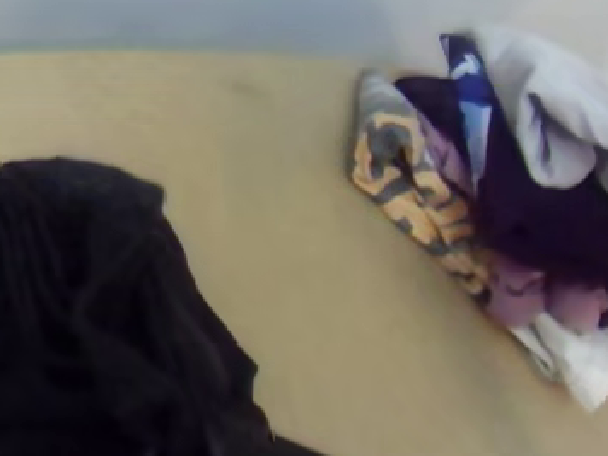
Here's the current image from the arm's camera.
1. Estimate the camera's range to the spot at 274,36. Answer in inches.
About 21.6 in from the camera.
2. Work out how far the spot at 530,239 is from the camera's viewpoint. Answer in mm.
I'd estimate 367 mm.
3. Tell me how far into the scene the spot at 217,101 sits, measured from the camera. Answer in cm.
Around 39.8 cm.
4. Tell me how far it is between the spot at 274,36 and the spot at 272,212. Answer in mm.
It's about 255 mm.
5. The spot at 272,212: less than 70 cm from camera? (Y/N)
Y
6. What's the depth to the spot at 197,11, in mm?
453 mm from the camera.
